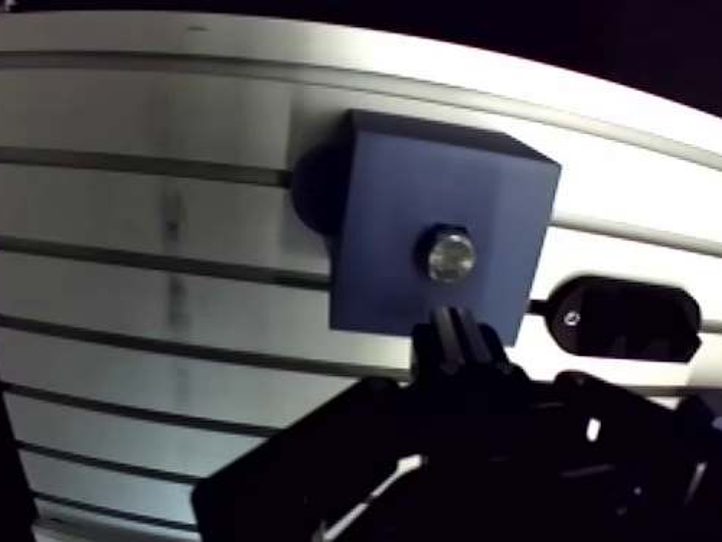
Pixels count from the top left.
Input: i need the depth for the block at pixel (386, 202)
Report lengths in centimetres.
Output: 18.9 centimetres
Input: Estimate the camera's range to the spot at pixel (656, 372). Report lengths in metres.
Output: 0.310 metres
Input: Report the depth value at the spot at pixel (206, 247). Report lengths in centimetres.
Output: 26.6 centimetres
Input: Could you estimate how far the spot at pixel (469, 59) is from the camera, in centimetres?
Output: 23.6 centimetres
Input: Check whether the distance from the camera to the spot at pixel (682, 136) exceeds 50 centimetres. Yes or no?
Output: no
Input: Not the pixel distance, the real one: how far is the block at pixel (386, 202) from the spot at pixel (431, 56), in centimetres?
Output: 8.9 centimetres
